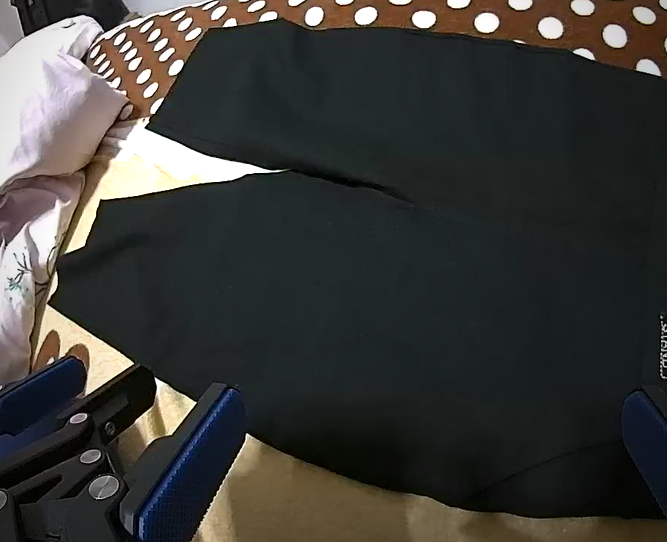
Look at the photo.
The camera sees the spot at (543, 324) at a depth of 26.3 cm.
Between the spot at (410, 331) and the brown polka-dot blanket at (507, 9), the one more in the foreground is the spot at (410, 331).
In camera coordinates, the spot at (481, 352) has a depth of 27.1 cm.
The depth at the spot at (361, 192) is 35.5 cm.
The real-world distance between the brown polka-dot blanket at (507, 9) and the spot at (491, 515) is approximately 45.0 cm.
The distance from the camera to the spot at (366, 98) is 39.8 cm.
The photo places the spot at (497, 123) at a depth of 33.9 cm.
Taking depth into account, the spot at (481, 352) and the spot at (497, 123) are 19.0 cm apart.
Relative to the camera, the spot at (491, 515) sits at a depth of 22.9 cm.
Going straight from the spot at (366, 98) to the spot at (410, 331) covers 22.5 cm.
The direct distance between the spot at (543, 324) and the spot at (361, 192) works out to 17.2 cm.
